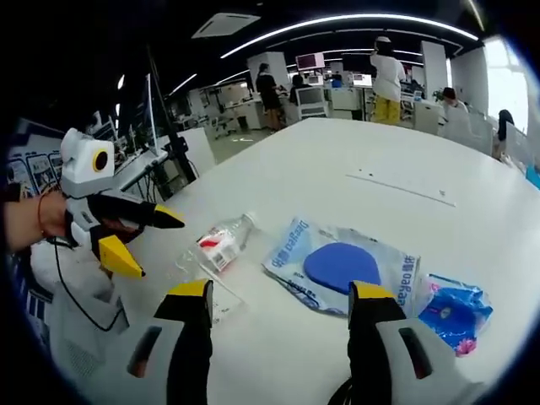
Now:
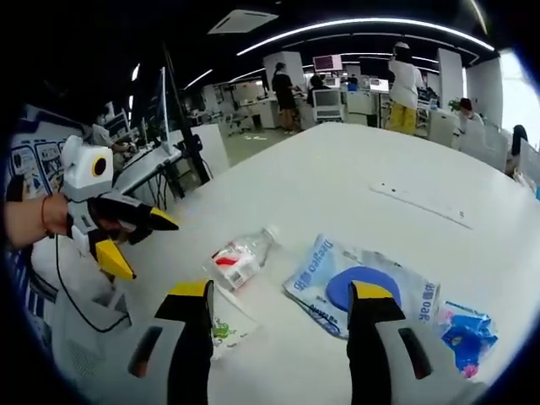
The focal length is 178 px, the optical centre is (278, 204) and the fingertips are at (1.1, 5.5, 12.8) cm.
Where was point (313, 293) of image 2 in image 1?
[291, 269]
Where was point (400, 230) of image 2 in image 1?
[376, 210]
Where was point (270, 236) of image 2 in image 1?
[250, 221]
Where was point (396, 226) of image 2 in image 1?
[373, 206]
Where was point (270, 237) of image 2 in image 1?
[250, 222]
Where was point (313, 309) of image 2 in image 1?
[291, 284]
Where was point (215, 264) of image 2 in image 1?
[199, 247]
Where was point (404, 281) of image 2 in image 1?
[381, 255]
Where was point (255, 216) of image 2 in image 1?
[236, 205]
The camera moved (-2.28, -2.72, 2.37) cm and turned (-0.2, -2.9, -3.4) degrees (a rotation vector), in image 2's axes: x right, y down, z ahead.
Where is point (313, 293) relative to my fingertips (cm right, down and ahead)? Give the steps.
Same point in image 1: (291, 269)
Lens distortion: too large to triangulate
Depth ≈ 21.5 cm
Right of the camera ≈ 4.7 cm
Down from the camera ≈ 11.8 cm
From the fingertips = (right, down, depth) - fingertips = (4.7, 11.8, 21.5) - (1.1, 5.5, 12.8) = (3.6, 6.3, 8.7) cm
Would the fingertips close on that exact spot? no
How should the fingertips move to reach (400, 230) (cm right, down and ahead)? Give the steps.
Same point in image 1: (376, 210)
Lens distortion: too large to triangulate
Depth ≈ 27.3 cm
Right of the camera ≈ 22.6 cm
Down from the camera ≈ 4.8 cm
From the fingertips = (right, down, depth) - fingertips = (22.6, 4.8, 27.3) - (1.1, 5.5, 12.8) = (21.5, -0.7, 14.5) cm
Would the fingertips close on that exact spot? no
